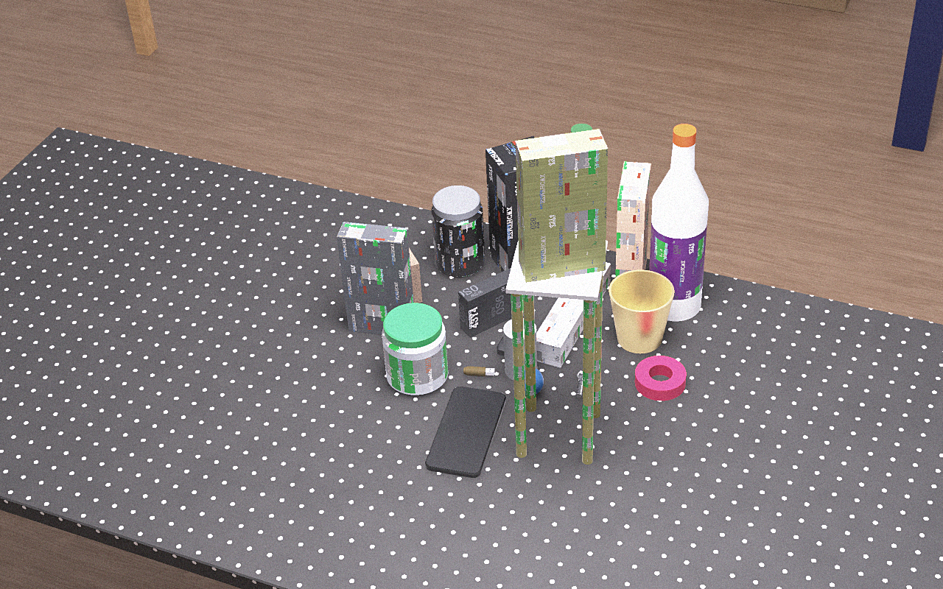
- Where along the depth axis is point [697, 247], counting from the camera (m)?
- It's 2.04 m away.
- How far is point [681, 469] to the cup near [640, 309] (m)?
- The distance is about 0.28 m.
- Depth estimate for the jar near [415, 349], please. In m, please.
- I'd estimate 1.97 m.
- What's the distance from my viewpoint to point [376, 229] (m)?
- Depth: 2.03 m.
- Along the viewing direction, how far away is the cup near [640, 309] (m)?
- About 2.10 m.
- What's the depth to point [458, 461] (m)?
- Approximately 1.92 m.
- Less than 3 m from the camera: is that where point [681, 469] is?
- Yes.
- distance from camera to point [639, 231] (m)?
- That's 2.08 m.
